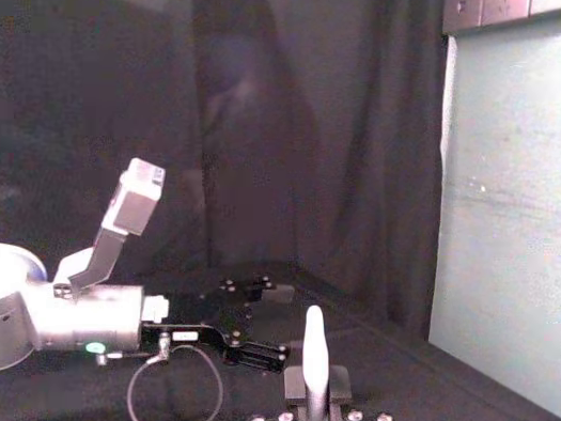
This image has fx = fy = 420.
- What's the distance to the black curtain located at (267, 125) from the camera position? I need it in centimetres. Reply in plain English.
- The black curtain located at (267, 125) is at a depth of 83.6 cm.
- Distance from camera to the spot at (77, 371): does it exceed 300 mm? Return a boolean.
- True
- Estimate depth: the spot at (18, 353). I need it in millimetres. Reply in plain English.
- The camera is separated from the spot at (18, 353) by 355 mm.
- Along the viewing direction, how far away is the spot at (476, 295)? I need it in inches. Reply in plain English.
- The estimated depth of the spot at (476, 295) from the camera is 33.4 in.
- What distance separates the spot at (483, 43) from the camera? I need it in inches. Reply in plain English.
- The spot at (483, 43) is at a depth of 31.1 in.
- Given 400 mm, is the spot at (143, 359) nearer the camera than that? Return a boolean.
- False
